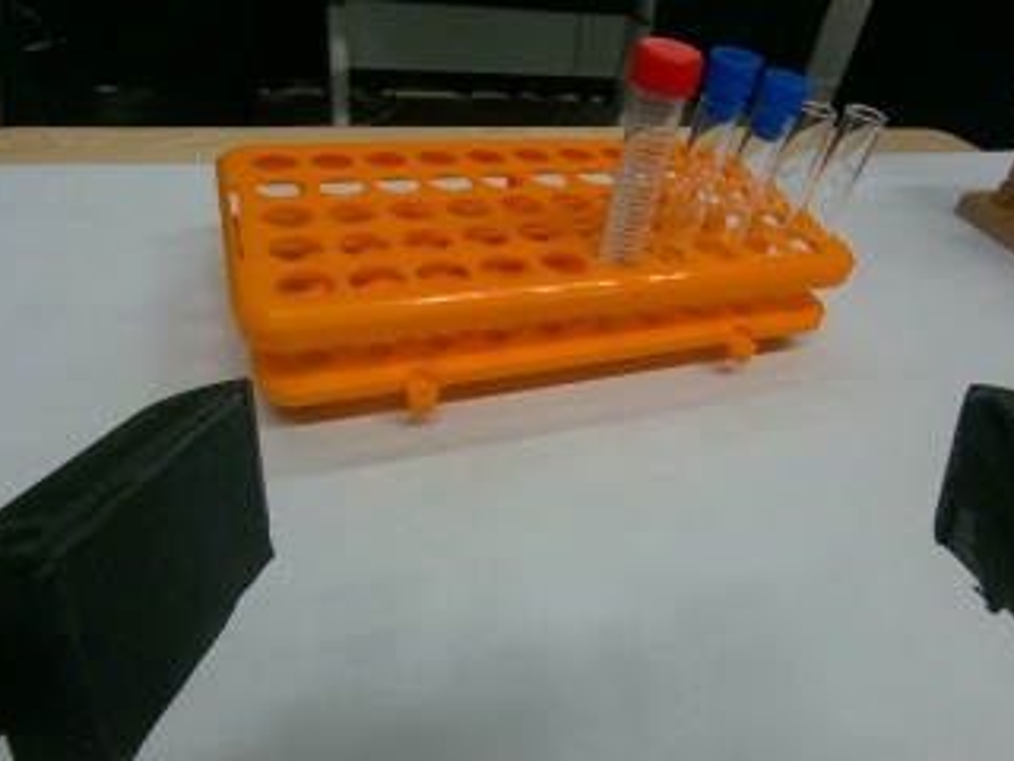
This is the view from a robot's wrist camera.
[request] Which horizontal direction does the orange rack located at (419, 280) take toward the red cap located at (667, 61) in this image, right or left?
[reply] right
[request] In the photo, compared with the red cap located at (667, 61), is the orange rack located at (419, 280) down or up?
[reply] down
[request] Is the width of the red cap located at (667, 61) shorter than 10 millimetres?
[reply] No.
